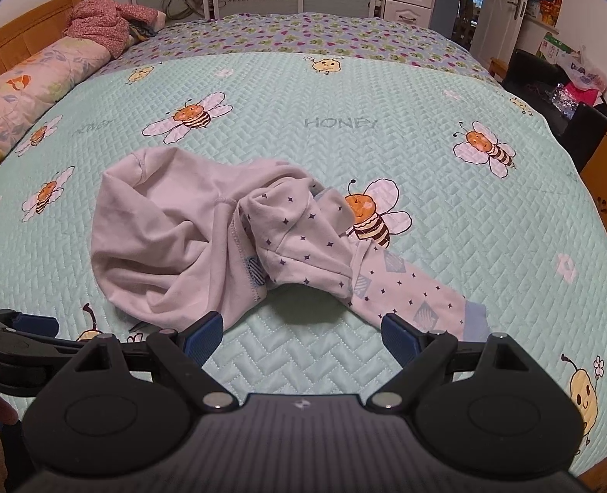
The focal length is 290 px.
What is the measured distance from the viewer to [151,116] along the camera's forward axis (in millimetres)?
511

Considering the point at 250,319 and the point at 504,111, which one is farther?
the point at 504,111

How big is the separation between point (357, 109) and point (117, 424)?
574 mm

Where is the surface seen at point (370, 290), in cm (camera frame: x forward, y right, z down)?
(28.7, 6.8, 4.5)

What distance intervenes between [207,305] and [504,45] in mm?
2750

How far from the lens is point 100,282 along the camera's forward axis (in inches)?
9.28

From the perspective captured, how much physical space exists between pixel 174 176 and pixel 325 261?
21.7 centimetres

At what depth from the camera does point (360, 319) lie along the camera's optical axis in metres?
0.27

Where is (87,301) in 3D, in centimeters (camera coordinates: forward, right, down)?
(27.2, -26.1, 6.6)

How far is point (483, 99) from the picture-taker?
1.926 feet

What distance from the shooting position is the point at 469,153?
0.44 metres

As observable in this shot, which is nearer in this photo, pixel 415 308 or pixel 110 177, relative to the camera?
pixel 110 177

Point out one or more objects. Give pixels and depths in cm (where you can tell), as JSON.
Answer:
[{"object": "floral pillow", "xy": [29, 89]}, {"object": "mint-green quilted bedspread", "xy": [303, 93], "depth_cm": 54.7}, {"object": "crumpled garment", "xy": [168, 236], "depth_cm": 24.5}, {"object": "blue cuff", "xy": [475, 316], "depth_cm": 26.3}]

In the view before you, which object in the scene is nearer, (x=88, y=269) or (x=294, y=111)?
(x=88, y=269)

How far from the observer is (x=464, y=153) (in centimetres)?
44.0

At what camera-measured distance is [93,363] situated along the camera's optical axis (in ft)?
0.22

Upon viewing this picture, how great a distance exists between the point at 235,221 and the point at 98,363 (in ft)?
0.63

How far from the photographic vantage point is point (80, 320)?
25.8 centimetres
